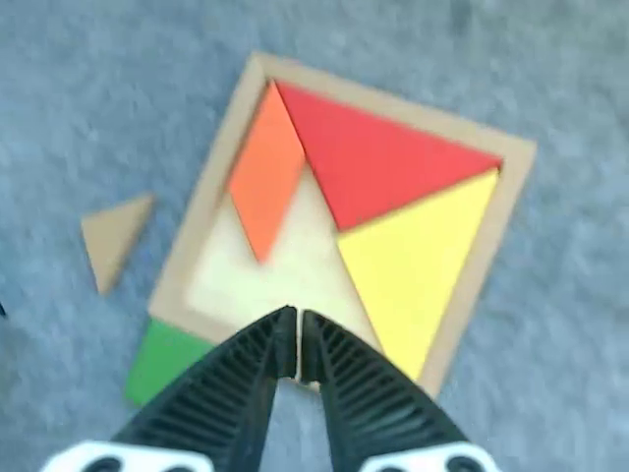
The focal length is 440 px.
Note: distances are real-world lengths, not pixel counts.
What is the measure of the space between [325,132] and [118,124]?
9.6 centimetres

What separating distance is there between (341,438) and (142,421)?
36 mm

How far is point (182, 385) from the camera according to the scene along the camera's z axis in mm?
90

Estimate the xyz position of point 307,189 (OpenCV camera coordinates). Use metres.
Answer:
(-0.007, -0.020, 0.184)

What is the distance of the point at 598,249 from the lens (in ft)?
0.556

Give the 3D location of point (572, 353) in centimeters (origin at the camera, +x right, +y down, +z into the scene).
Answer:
(9.4, 4.4, 16.9)

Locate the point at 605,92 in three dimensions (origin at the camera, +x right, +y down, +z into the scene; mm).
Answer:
(110, -56, 173)

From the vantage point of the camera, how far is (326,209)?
0.182 meters

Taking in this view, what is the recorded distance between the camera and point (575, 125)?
0.174 m

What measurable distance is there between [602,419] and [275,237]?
143 mm

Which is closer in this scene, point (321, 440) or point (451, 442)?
point (451, 442)

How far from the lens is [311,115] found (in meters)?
0.178

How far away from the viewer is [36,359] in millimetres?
196

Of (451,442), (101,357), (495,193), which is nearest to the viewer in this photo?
(451,442)

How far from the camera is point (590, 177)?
0.172 metres

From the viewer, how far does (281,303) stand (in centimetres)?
18.3

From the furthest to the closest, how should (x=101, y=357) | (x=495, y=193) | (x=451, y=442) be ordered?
(x=101, y=357)
(x=495, y=193)
(x=451, y=442)

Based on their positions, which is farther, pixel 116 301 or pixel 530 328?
pixel 116 301

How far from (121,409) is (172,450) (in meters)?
0.136

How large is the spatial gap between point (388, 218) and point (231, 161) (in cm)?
6.8

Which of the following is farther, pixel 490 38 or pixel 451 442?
pixel 490 38

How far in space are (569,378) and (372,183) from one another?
4.13 inches

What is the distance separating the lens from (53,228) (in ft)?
0.655
